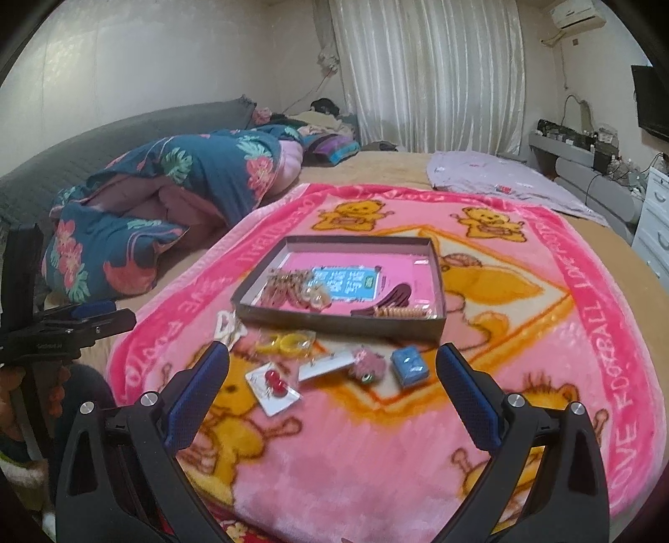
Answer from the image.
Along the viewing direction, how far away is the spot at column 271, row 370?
Around 10.5 in.
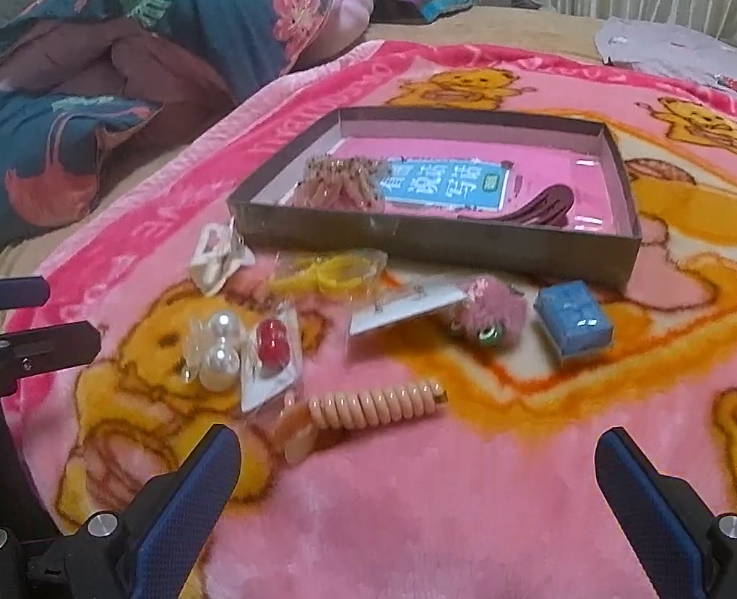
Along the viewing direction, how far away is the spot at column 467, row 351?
Around 9.3 in.
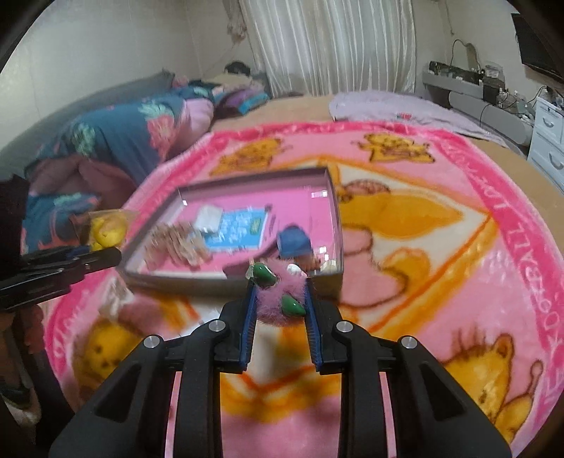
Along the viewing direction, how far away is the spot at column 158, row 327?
Around 7.9 in.
